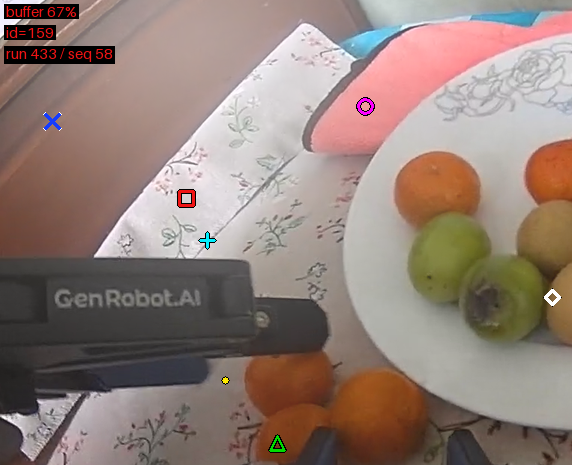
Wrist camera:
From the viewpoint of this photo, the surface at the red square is 14 inches away.
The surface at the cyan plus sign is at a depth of 14 inches.
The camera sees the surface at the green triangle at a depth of 7 inches.
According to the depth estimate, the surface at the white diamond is 6 inches from the camera.
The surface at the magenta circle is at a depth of 12 inches.
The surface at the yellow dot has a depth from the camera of 10 inches.
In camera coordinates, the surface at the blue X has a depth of 13 inches.
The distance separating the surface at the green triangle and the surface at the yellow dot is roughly 3 inches.
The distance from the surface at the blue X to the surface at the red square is 4 inches.
